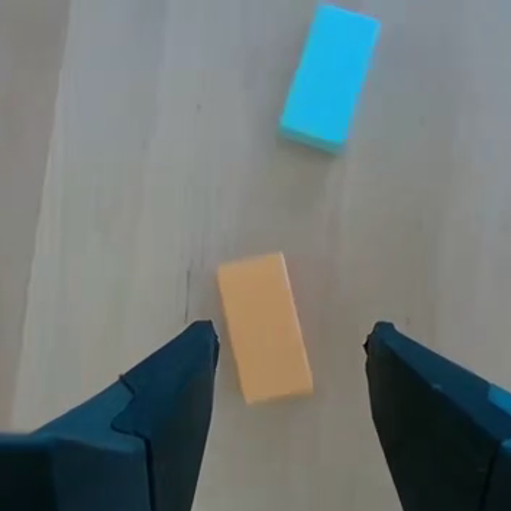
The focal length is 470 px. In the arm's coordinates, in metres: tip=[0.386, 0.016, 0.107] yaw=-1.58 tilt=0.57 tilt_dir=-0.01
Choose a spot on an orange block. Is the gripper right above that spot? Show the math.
Orange block: at (262, 329)
Where the gripper would land: (272, 358)
Gap right in the picture ≈ -0.004 m
Gap up in the picture ≈ 0.013 m
Picture right, in the arm's axes = (cos(yaw), sin(yaw)) = (cos(-1.58), sin(-1.58)) = (-0.009, -1.000)
Picture up, in the arm's axes = (-sin(yaw), cos(yaw)) = (1.000, -0.009)
Move = gap right × picture right + gap up × picture up = -0.004 × (-0.009, -1.000) + 0.013 × (1.000, -0.009) = (0.013, 0.004) m
New position = tip + move = (0.386, 0.016) + (0.013, 0.004) = (0.399, 0.020) m
Distance to move = √(0.013² + 0.004²) = 0.014 m
Lined up (within 0.02 m)? 0.014 < 0.02, so yes
